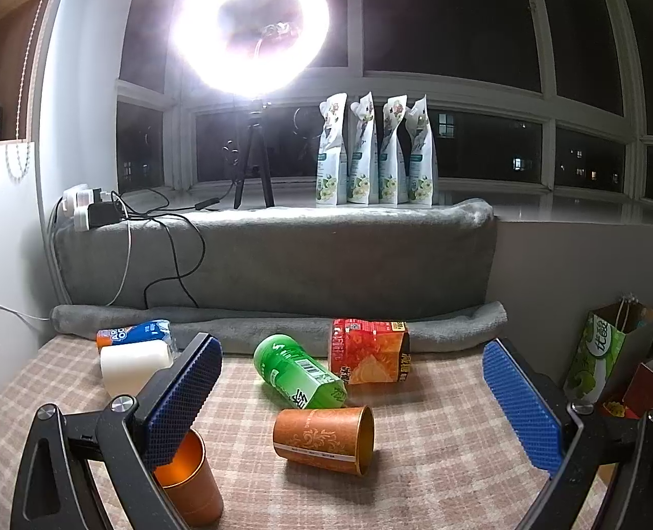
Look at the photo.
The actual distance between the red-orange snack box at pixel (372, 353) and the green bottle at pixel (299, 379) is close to 90mm.
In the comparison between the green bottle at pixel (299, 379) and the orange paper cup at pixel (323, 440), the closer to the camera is the orange paper cup.
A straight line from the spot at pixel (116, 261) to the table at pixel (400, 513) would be 564mm long.
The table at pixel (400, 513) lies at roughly 204mm from the camera.
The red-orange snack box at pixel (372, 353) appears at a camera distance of 355mm.
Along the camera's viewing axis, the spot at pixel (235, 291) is 487mm out.
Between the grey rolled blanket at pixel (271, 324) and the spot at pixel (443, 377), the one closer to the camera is the spot at pixel (443, 377).
